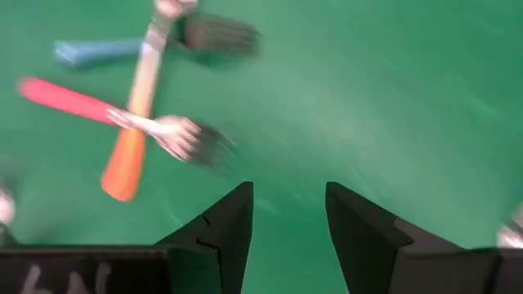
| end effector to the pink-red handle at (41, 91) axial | 130 millimeters |
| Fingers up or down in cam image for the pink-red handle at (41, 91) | Up |
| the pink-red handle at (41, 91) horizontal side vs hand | Left |
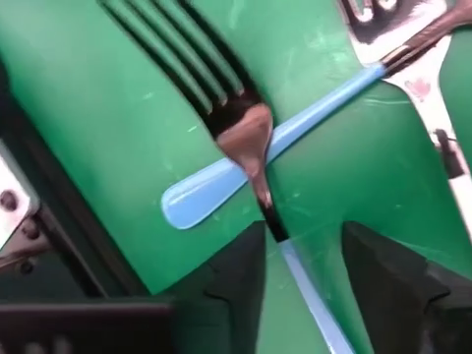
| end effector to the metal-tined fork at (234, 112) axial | 11 millimeters |
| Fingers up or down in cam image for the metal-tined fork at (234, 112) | Up |
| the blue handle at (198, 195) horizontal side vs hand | Left |
